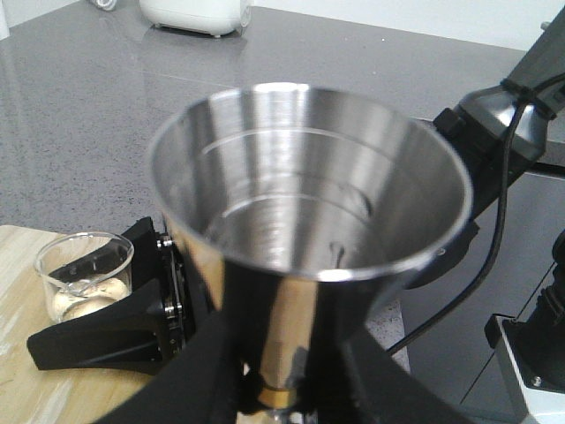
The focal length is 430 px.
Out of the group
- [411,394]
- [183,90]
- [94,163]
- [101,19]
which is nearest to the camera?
[411,394]

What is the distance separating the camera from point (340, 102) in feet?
0.32

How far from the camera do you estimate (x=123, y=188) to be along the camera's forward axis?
0.43 m

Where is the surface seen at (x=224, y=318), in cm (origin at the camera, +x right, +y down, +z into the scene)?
(-1.0, 2.2, 7.7)

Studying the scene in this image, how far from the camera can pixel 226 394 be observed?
0.07m

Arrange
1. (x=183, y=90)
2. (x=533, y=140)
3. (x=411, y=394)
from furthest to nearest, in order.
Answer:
1. (x=183, y=90)
2. (x=533, y=140)
3. (x=411, y=394)

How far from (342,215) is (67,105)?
551mm

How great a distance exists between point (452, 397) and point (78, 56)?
1.12 m

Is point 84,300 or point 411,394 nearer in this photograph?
point 411,394

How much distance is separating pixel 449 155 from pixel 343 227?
35mm

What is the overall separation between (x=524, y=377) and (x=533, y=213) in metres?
0.42

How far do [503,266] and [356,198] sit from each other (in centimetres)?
86.1

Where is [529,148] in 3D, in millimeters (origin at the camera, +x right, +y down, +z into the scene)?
(140, -26, 250)

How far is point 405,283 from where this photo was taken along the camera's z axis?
0.222 feet

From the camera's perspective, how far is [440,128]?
26.6 centimetres

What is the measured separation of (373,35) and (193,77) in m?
0.59

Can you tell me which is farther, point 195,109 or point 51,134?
point 51,134

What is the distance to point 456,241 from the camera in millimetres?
281

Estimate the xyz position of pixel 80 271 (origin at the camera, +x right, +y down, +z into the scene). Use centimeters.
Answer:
(-12.3, 4.7, 26.7)

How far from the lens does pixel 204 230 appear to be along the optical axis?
0.10m

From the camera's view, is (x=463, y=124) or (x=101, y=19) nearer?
(x=463, y=124)

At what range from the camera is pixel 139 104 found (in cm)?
59.4

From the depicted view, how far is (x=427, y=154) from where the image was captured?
87mm
